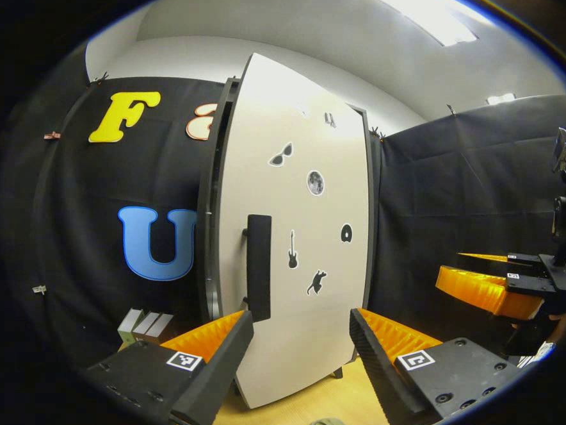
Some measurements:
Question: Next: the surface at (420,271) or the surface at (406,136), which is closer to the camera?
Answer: surface at (420,271)

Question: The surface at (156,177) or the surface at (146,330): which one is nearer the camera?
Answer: surface at (146,330)

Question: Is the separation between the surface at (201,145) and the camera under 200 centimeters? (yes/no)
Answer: yes

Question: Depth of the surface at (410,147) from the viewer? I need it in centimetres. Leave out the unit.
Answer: 110.2

